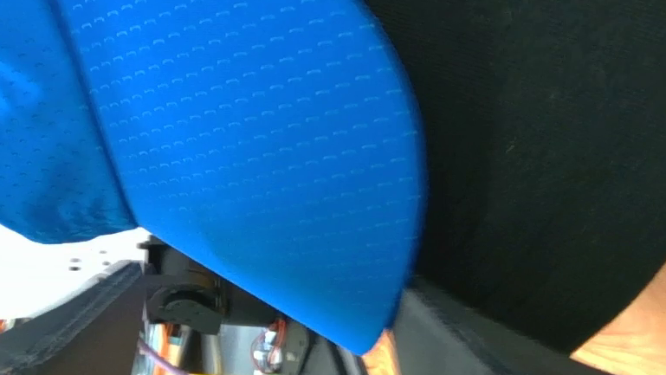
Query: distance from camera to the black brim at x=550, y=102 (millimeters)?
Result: 117 mm.
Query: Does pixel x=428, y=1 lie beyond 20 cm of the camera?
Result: No.
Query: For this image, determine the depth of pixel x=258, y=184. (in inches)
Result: 5.0 in.
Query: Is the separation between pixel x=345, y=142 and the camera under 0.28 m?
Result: Yes.
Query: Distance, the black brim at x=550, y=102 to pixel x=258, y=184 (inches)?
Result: 2.5 in.
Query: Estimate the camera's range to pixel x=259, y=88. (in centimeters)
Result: 11.8 cm.
